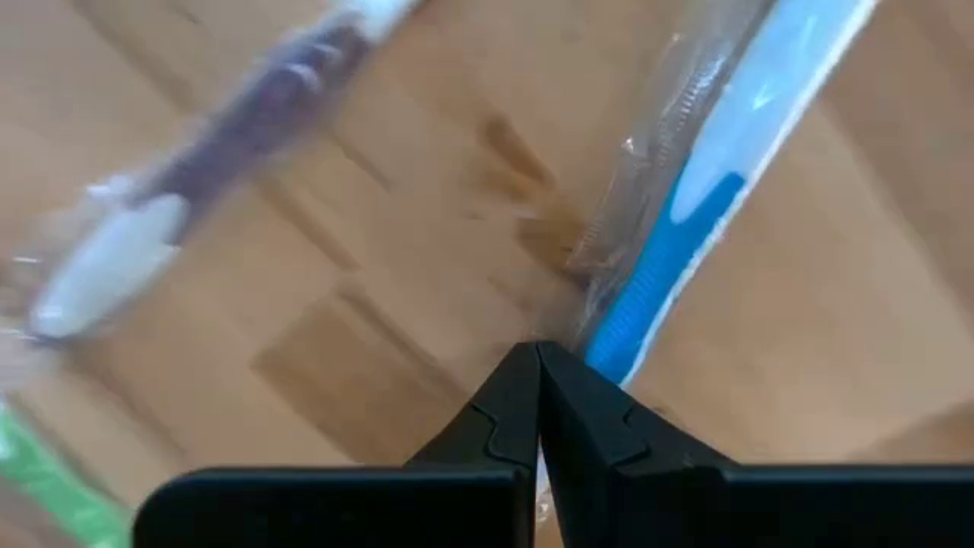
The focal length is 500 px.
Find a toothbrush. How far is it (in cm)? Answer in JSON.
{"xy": [810, 28], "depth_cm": 7.7}
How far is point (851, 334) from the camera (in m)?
0.094
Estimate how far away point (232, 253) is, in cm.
10.2
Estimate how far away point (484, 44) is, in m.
0.082
